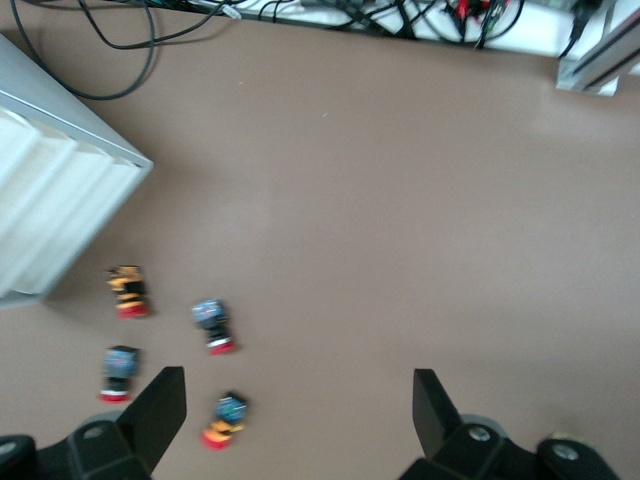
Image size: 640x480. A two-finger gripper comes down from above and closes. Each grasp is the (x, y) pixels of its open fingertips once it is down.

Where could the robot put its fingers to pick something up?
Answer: [[212, 409], [247, 427]]

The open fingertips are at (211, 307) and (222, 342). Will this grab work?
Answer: No

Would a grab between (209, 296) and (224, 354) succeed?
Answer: Yes

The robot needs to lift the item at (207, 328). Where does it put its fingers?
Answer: [[199, 330], [233, 320]]

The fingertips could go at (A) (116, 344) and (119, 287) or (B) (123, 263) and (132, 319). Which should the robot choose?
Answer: B

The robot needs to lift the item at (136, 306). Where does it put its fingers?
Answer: [[129, 318], [130, 262]]

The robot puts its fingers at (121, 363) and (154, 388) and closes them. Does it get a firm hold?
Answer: No

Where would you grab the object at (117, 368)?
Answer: [[100, 371], [146, 378]]

